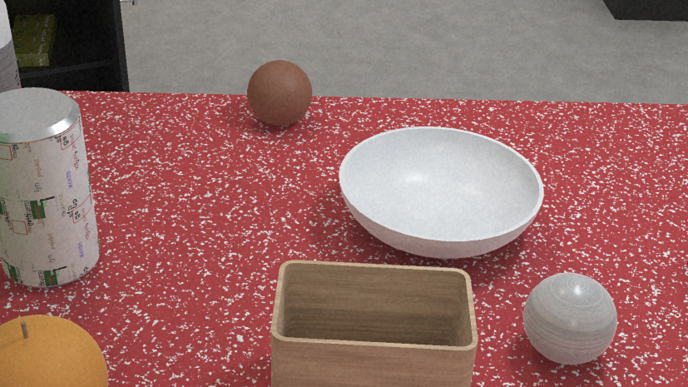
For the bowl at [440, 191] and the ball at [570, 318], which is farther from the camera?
The bowl.

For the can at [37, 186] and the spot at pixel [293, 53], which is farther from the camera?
The spot at pixel [293, 53].

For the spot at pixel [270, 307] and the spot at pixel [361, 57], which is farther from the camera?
The spot at pixel [361, 57].

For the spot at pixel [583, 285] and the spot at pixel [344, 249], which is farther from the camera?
The spot at pixel [344, 249].

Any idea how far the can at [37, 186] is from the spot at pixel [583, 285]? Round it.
34 centimeters.

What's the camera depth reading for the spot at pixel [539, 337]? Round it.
55 centimeters.

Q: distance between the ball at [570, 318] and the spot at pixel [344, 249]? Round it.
18 centimeters.

